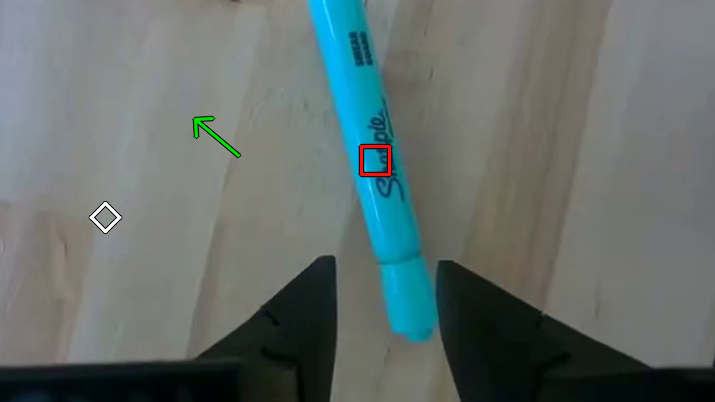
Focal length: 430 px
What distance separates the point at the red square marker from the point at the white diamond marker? 0.102 metres
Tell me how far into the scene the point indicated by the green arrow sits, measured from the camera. 0.153 metres
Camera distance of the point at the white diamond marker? 0.154 metres
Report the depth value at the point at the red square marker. 0.134 metres
